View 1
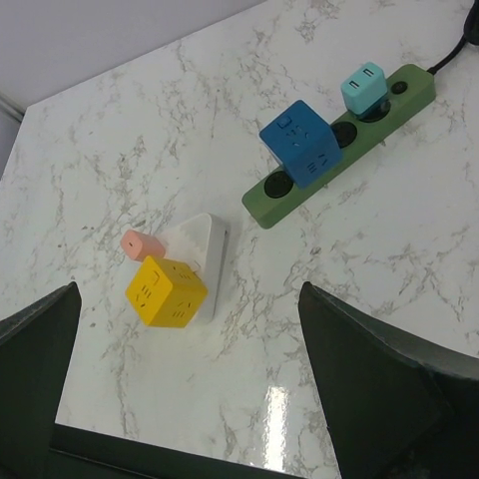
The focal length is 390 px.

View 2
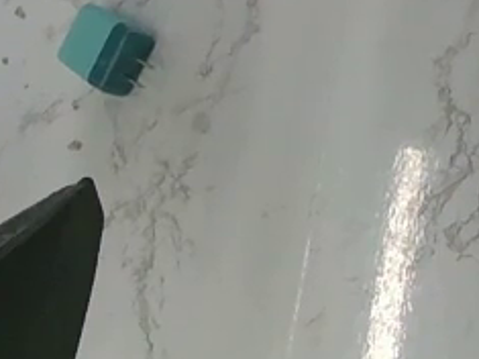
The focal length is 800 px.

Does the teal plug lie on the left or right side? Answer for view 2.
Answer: left
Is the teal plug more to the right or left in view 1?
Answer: right
